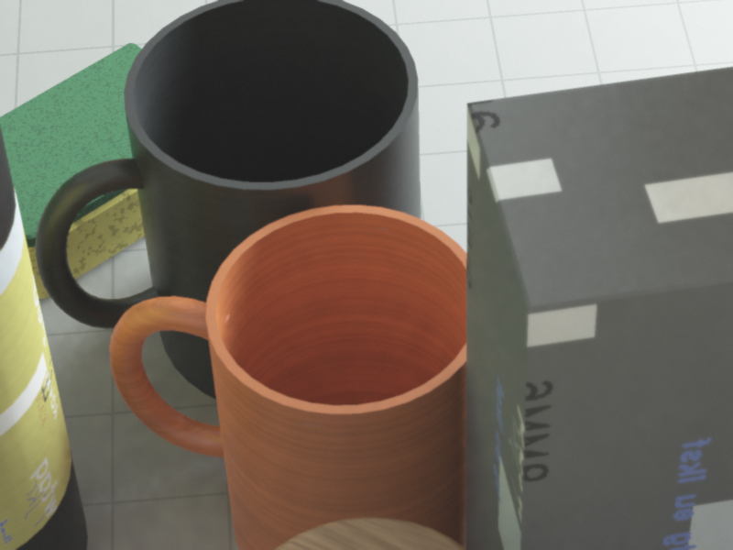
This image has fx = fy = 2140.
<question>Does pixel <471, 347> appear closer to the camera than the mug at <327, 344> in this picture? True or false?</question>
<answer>True</answer>
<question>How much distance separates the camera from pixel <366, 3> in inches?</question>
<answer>33.7 in</answer>
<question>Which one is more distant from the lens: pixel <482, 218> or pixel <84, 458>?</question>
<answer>Pixel <84, 458></answer>
